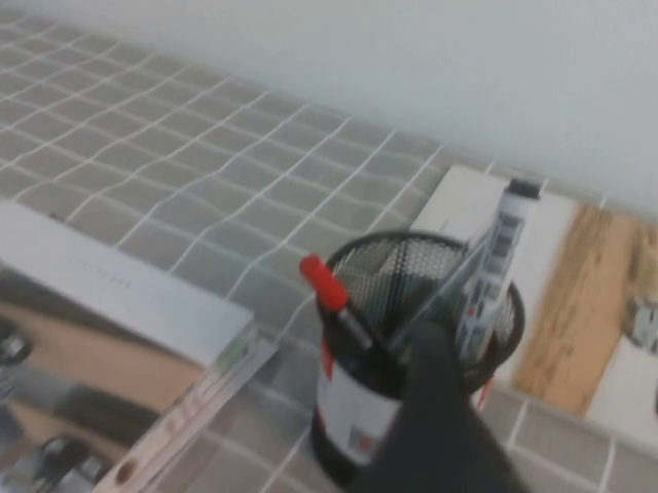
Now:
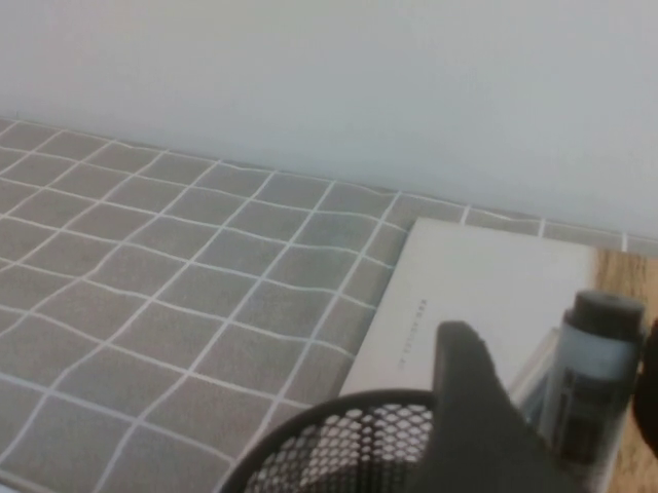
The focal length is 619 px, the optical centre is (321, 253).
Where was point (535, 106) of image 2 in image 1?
[552, 92]
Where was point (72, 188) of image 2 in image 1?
[200, 110]
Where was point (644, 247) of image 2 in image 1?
[616, 207]
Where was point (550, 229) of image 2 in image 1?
[550, 185]
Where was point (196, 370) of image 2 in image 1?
[289, 240]
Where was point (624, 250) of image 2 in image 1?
[601, 207]
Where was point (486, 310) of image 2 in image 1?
hidden
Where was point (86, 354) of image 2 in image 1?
[218, 221]
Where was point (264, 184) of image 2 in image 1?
[342, 126]
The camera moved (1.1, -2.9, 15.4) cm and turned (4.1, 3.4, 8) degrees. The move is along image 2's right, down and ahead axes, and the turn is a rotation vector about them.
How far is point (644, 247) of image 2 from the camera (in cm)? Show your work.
In image 1: (616, 207)
Lens distortion: small
Without the rotation = (616, 207) rotated by (-4.1, -3.4, -8) degrees = (565, 215)
Parallax in x = 565 - 644 = -79 px
Pixels from centre = 565 - 321 = 244 px
Depth = (focal length · move right - pixels from centre · move ahead) / parallax = (619 · 1.1 - 244 · 15.4) / (-79) = (680.9 - 3757.6) / (-79) = -3076.7 / (-79) = 38.9 cm
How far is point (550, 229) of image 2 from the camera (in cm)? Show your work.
In image 1: (550, 185)
Lens distortion: small
Without the rotation = (550, 185) rotated by (-4.1, -3.4, -8) degrees = (500, 202)
Parallax in x = 500 - 550 = -50 px
Pixels from centre = 500 - 321 = 179 px
Depth = (focal length · move right - pixels from centre · move ahead) / parallax = (619 · 1.1 - 179 · 15.4) / (-50) = (680.9 - 2756.6) / (-50) = -2075.7 / (-50) = 41.5 cm
